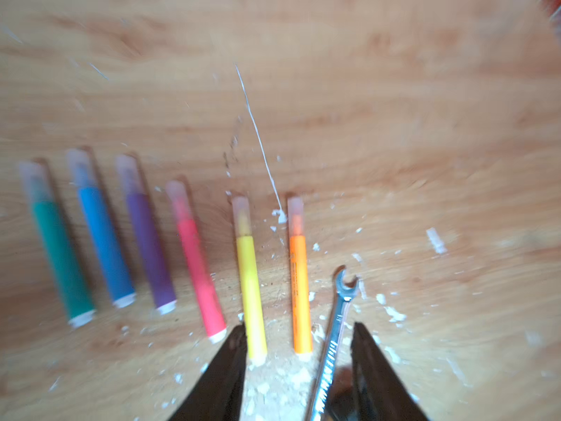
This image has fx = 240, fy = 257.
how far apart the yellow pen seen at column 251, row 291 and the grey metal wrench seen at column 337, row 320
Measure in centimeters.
8.4 cm

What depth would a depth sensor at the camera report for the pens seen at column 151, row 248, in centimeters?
20.9 cm

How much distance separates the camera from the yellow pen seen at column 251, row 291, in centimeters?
21.0 cm

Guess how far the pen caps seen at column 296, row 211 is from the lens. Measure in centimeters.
23.5 cm

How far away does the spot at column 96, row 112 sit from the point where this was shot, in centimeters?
23.9 cm

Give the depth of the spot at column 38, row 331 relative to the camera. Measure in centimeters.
19.5 cm

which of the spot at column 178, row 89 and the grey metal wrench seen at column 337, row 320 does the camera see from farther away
the spot at column 178, row 89

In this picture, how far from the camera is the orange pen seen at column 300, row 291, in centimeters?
21.6 cm

